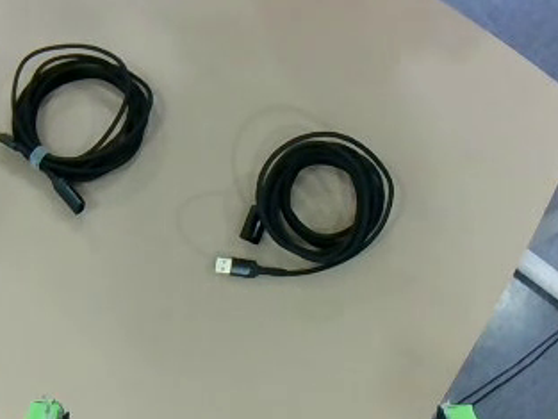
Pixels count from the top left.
1. From where the camera is, is the spot at (63, 245) the more distant one compared to the spot at (435, 95)? Write 1 for yes and 0 for no.
0
2. How far apart, point to point, are the spot at (163, 300) and the spot at (81, 259) in metres?
0.077 m
3. how far is the spot at (198, 170) from the spot at (435, 95) in real life
Use metres.
0.238 m
4. Work out how far the spot at (496, 418) is from the spot at (371, 129). Use metres.
1.092 m
5. Let me know the depth of the spot at (496, 418). Use metres.
1.419 m
